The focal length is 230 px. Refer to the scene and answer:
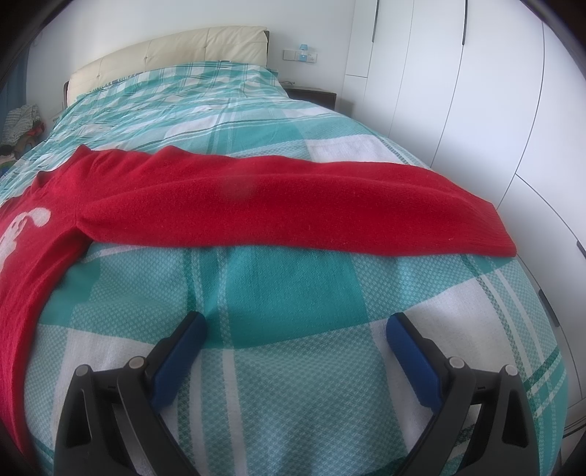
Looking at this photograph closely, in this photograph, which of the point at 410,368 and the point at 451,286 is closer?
the point at 410,368

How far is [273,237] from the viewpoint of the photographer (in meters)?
0.124

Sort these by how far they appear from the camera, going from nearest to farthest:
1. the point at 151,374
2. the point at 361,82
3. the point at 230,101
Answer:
the point at 151,374 → the point at 230,101 → the point at 361,82

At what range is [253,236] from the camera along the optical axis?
0.124 meters

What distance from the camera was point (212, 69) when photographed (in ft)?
3.130

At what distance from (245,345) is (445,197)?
14.6 centimetres

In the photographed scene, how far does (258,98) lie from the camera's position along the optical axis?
1.602 ft

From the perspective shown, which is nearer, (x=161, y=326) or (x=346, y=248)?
(x=161, y=326)

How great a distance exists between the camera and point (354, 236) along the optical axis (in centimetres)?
12.3

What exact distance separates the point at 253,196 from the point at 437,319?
0.123 metres

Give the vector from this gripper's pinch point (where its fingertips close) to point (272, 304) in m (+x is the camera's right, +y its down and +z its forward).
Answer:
(-0.012, -0.010, -0.019)

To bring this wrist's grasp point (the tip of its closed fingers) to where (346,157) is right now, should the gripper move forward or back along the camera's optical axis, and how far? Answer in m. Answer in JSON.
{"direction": "forward", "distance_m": 0.051}

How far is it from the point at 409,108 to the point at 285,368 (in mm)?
1256

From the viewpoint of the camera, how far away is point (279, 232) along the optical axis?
0.124 metres

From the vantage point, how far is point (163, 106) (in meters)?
0.612

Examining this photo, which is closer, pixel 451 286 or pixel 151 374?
pixel 151 374

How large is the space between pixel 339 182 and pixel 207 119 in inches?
11.03

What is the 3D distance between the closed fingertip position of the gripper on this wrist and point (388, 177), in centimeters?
11.1

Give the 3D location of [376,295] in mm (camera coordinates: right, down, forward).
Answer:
(42, 23, 110)

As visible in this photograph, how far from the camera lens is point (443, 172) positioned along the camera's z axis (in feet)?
2.516

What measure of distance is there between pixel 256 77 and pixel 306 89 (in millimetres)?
405

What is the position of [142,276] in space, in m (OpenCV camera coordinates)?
(-0.092, 0.016, 0.113)

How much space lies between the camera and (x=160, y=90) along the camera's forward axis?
0.824 metres

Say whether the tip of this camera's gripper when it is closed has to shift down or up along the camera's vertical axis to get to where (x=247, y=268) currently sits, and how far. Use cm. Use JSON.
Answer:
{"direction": "up", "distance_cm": 2.7}

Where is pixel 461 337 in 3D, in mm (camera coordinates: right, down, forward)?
(89, 46, 90)

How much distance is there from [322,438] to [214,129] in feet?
1.008

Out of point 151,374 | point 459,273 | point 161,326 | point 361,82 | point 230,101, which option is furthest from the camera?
point 361,82
